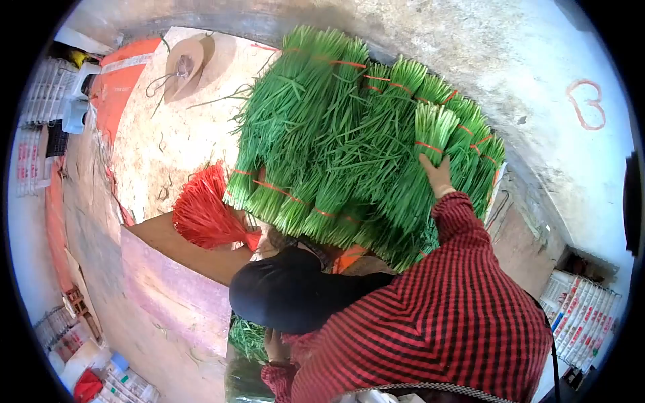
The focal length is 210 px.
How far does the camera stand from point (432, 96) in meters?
0.530

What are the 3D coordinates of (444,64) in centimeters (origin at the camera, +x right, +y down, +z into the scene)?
(36.3, -42.6, 44.1)

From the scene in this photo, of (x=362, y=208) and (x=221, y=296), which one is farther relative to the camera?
(x=362, y=208)

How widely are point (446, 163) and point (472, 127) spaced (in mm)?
220

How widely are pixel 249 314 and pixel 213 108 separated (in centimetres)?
72.2

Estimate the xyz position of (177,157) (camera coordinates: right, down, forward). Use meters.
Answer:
(-0.610, -0.195, 0.677)

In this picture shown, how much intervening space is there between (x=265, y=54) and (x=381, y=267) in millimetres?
849

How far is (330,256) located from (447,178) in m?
0.465

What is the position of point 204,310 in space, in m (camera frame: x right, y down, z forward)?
(-0.336, 0.298, 0.447)

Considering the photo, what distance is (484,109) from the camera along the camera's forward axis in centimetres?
51.3

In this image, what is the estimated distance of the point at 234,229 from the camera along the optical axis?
0.684 meters

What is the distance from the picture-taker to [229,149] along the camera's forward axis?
0.684 metres

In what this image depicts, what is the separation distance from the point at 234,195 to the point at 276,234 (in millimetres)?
198

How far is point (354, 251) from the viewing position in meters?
0.820

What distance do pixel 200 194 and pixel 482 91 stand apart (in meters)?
1.018

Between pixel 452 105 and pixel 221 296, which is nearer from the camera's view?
pixel 221 296

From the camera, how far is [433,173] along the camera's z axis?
1.569ft

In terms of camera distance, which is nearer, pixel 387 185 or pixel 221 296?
pixel 221 296

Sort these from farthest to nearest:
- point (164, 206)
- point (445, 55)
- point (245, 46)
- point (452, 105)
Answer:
point (164, 206) → point (245, 46) → point (452, 105) → point (445, 55)

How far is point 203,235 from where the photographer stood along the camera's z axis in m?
0.658

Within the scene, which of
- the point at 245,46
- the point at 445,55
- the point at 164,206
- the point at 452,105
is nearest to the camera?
the point at 445,55

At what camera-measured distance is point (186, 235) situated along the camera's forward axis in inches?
25.41

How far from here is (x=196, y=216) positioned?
2.059ft
